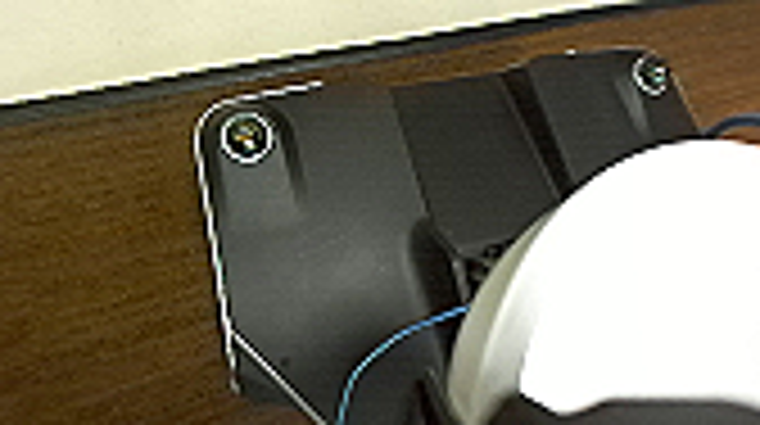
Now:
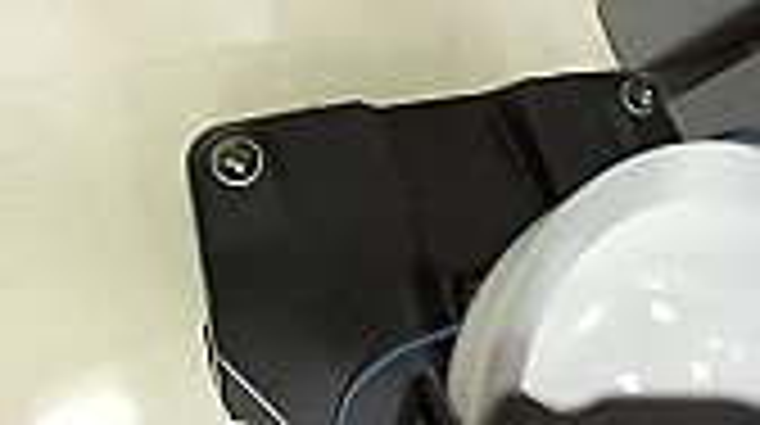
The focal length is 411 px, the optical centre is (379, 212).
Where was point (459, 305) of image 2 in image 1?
[468, 282]
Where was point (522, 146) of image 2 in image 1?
[533, 126]
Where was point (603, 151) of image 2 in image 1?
[615, 133]
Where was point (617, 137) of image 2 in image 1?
[630, 118]
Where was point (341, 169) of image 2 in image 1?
[350, 147]
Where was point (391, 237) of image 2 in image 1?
[400, 215]
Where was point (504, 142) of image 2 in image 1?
[514, 122]
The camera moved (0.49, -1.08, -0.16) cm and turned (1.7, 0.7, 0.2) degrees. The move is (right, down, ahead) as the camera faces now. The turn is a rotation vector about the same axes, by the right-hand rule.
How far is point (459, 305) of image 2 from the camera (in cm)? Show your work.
In image 1: (468, 282)
Lens distortion: small
With the camera's turn undone = (468, 282) rotated by (-1.7, -0.7, -0.2) degrees = (463, 294)
Disparity in y = 294 - 305 = -11 px
Pixels from centre = 294 - 212 = 82 px
Depth = (focal length * move down - pixels from centre * move ahead) / disparity = (411 * (-1.08) - 82 * (-0.16)) / (-11) = (-443.88 - (-13.12)) / (-11) = -430.76 / (-11) = 39.2 cm
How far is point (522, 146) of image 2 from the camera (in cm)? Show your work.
In image 1: (533, 126)
Lens distortion: small
With the camera's turn undone = (533, 126) rotated by (-1.7, -0.7, -0.2) degrees = (526, 138)
Disparity in y = 138 - 146 = -8 px, too small to triangulate
Depth ~ 54.2 cm
